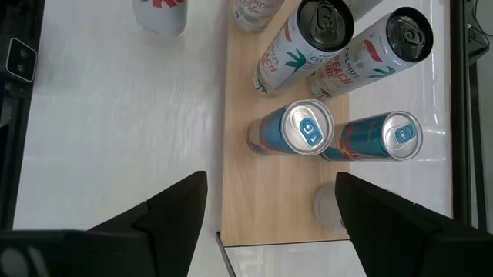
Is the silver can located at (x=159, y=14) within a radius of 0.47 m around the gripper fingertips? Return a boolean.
True

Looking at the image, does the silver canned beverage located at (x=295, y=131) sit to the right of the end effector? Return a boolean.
True

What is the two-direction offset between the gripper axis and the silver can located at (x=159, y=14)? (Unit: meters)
Left by 0.117 m / up by 0.092 m

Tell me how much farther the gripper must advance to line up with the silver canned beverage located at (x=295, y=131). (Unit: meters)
0.118 m

